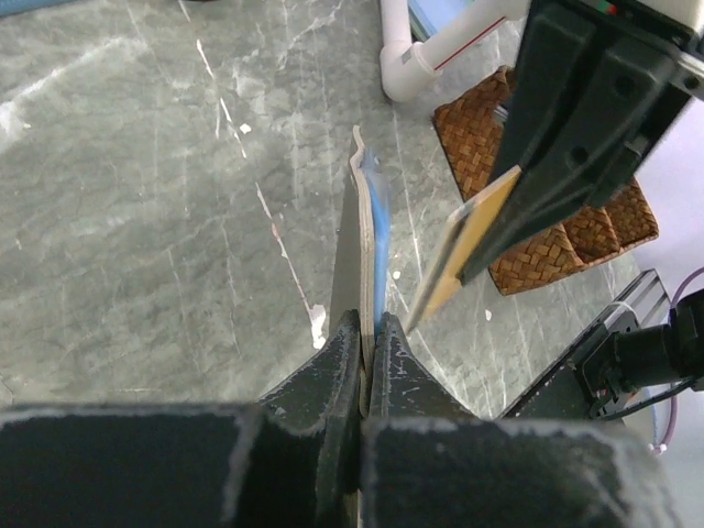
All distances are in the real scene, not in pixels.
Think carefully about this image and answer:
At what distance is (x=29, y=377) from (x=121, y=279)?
54 millimetres

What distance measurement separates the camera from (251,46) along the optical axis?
1.092ft

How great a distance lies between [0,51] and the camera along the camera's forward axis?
0.763 feet

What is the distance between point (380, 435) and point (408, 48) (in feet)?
1.297

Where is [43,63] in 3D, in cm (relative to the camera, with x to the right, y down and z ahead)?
(-14.9, -9.7, 24.3)

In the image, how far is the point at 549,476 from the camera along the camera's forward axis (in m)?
0.030

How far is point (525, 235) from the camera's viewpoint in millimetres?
238

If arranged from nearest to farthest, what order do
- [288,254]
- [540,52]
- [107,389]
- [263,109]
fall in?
[540,52]
[107,389]
[288,254]
[263,109]

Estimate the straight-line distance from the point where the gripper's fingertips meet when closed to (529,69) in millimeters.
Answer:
119

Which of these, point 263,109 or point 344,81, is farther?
point 344,81

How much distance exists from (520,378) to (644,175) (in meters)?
0.492

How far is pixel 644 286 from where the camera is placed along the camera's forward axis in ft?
2.193

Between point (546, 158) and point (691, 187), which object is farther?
point (691, 187)

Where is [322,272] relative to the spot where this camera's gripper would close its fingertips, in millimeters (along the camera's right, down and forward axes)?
(-25, -13, 156)

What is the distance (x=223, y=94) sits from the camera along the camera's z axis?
30.5 cm

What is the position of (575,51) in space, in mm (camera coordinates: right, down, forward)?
(82, -78, 167)

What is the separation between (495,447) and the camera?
0.104 feet

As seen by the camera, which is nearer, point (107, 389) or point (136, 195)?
point (107, 389)

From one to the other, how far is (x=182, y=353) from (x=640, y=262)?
0.747 metres

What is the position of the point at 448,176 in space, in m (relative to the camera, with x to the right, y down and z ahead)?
(0.089, -0.081, 0.433)

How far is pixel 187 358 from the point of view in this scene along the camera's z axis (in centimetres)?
23.7

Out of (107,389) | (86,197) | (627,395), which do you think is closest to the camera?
(107,389)

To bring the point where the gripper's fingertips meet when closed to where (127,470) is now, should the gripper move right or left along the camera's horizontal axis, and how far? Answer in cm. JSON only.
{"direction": "left", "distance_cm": 2.3}

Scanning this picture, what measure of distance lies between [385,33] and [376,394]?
0.408 m

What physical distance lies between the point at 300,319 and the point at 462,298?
0.521 ft

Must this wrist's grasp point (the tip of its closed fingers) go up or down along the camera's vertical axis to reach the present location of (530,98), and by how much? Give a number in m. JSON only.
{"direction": "up", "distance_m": 0.086}

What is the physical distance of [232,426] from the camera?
0.113 feet
